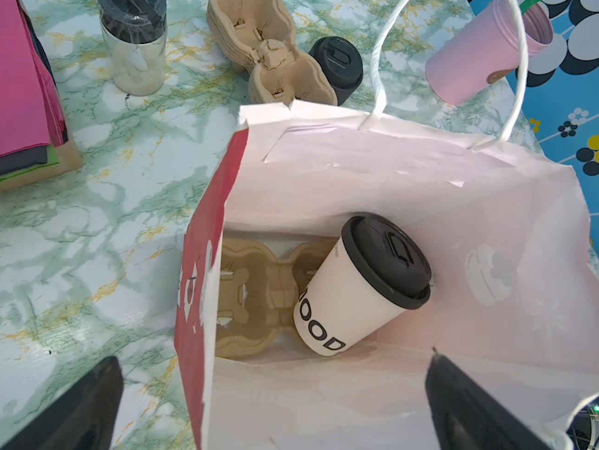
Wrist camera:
Which of the takeout coffee at <362, 286> or the cardboard carrier at <251, 306> does not have the other one to its right, from the camera's view?
Answer:
the takeout coffee
If a tool sweeps the takeout coffee at <362, 286> leftward in the camera image, does the takeout coffee at <362, 286> get closer to the cardboard carrier at <251, 306>?
Answer:
yes
